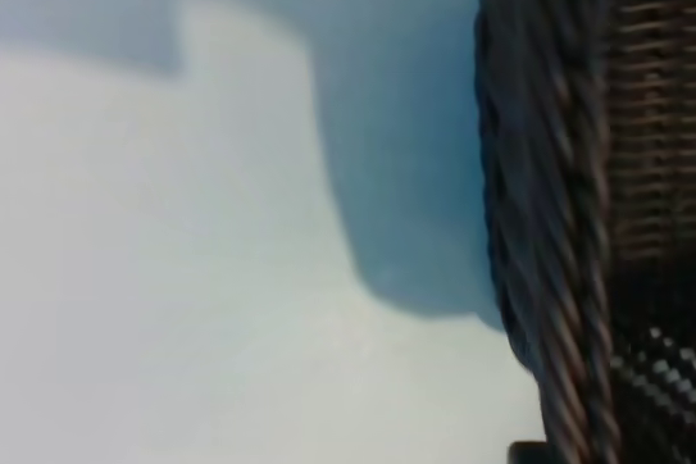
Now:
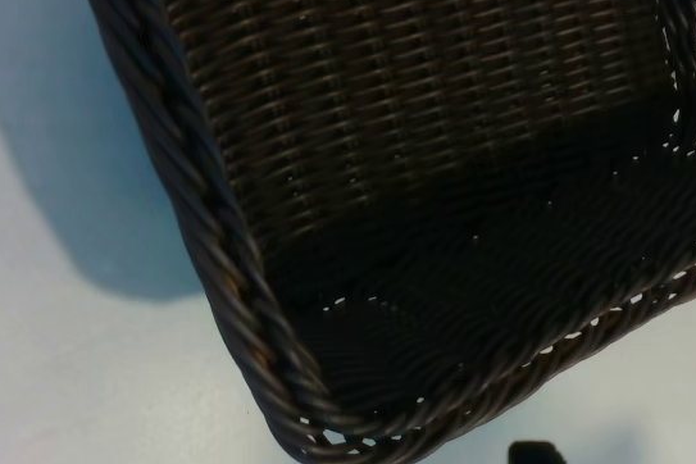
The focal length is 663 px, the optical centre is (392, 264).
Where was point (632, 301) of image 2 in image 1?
out of view
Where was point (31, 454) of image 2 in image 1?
out of view
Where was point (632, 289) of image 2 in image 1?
out of view
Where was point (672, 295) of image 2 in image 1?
out of view
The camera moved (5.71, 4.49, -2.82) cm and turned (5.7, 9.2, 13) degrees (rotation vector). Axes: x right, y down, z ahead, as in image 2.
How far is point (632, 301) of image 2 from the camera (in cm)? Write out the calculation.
Match in image 1: out of view, so can't triangulate
Depth ≈ 16.4 cm
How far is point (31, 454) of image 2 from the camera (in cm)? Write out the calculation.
Match in image 1: out of view, so can't triangulate
Depth ≈ 15.8 cm
